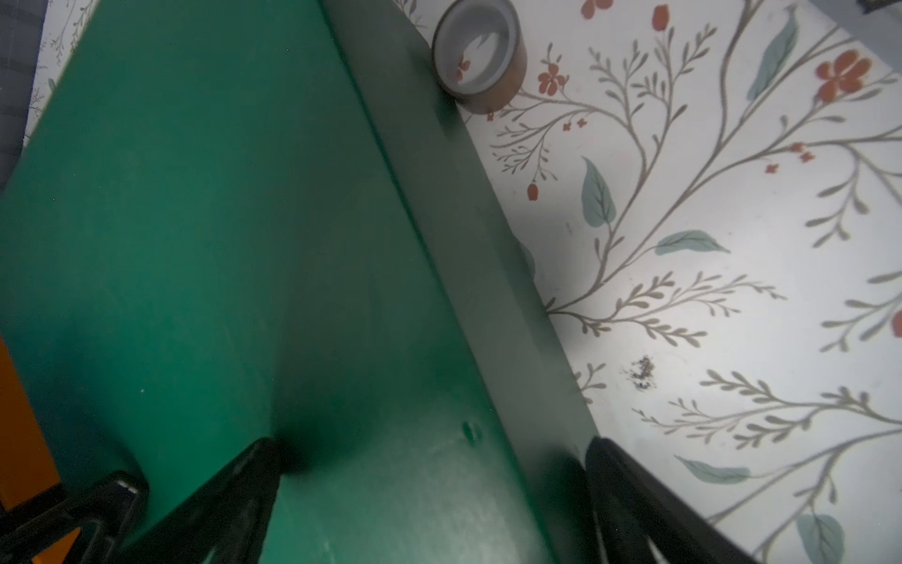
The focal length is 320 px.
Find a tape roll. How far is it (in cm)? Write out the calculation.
Pixel: (471, 20)
Endpoints: (432, 57), (526, 57)
Size in pixels = 526 - 432 = 94 px
Real size: about 4.7 cm
Depth = focal length * real size / size in pixels = 320 * 4.7 / 94 = 16.0 cm
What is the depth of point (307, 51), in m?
0.083
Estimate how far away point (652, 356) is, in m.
0.159
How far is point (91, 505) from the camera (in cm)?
13.1
